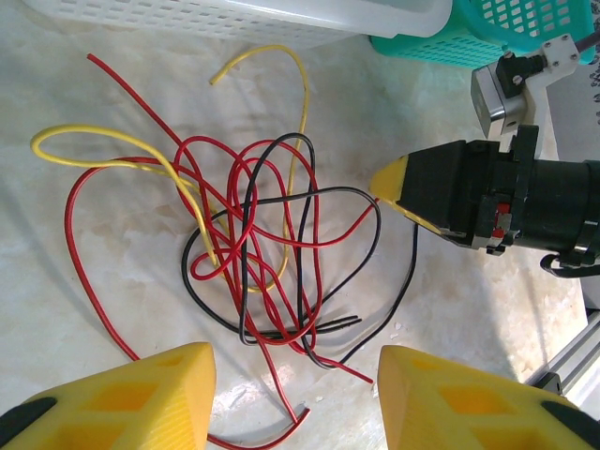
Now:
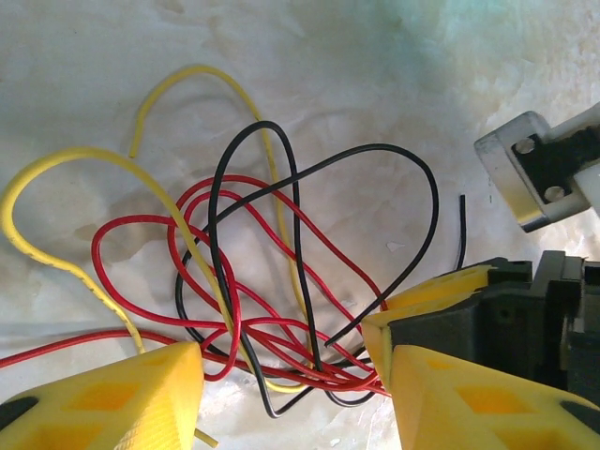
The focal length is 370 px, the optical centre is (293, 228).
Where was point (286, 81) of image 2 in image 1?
[302, 123]
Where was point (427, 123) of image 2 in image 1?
hidden
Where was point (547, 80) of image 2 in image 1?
hidden
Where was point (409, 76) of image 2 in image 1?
[388, 129]
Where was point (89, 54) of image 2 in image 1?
[177, 91]
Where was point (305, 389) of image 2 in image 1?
[299, 352]
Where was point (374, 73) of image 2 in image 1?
[364, 124]
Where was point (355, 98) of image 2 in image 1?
[349, 141]
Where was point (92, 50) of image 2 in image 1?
[179, 88]
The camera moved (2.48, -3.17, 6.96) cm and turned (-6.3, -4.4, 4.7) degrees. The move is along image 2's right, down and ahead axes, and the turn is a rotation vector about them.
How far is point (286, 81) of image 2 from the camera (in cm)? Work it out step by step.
Same point in image 1: (302, 123)
Lens distortion: small
Corrected for the turn = (302, 123) rotated by (6.3, 4.4, -4.7) degrees = (321, 75)
Shift in x = 321 - 286 = 35 px
Pixels from centre = 321 - 293 = 28 px
Depth = (focal length * move right - pixels from centre * move ahead) / shift = (370 * 2.48 - 28 * 6.96) / 35 = (917.6 - 194.88) / 35 = 722.72 / 35 = 20.6 cm
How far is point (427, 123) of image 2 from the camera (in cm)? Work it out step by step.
Same point in image 1: hidden, so can't triangulate
Estimated depth ~ 26.4 cm
